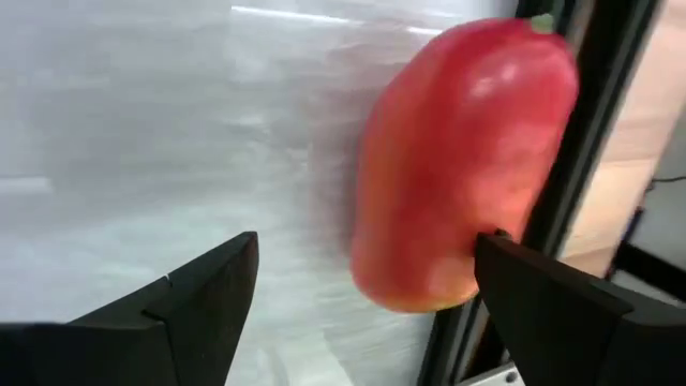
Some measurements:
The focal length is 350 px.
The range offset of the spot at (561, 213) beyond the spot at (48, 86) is 91 mm.
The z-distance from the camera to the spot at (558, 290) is 71 mm.
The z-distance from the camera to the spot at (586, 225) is 229 mm.
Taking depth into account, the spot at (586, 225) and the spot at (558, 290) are 196 mm apart.
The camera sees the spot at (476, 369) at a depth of 236 mm.
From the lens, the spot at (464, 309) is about 191 mm away.
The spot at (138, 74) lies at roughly 114 mm from the camera.
